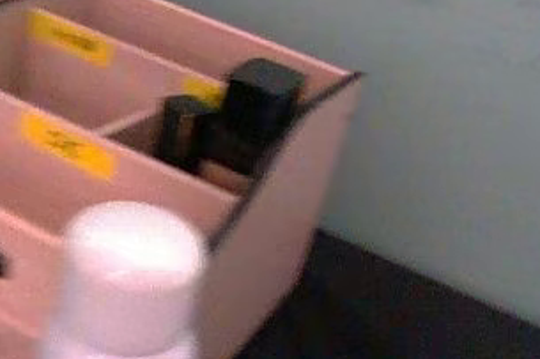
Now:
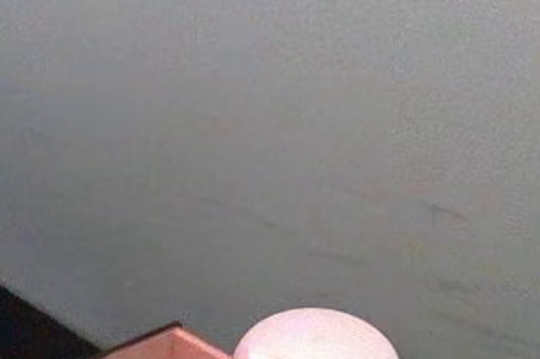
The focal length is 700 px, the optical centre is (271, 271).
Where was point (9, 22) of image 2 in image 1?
out of view
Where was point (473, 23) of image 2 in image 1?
out of view
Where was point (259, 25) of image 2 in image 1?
out of view
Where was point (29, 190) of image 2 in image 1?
out of view
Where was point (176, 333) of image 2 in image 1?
out of view
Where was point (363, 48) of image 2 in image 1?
out of view
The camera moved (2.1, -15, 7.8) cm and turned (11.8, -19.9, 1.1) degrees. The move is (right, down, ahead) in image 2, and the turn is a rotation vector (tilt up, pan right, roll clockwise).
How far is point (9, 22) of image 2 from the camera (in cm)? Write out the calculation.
In image 1: out of view, so can't triangulate
Estimated depth ≈ 59.5 cm
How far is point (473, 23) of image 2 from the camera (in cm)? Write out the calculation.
In image 1: out of view, so can't triangulate
Estimated depth ≈ 33.5 cm
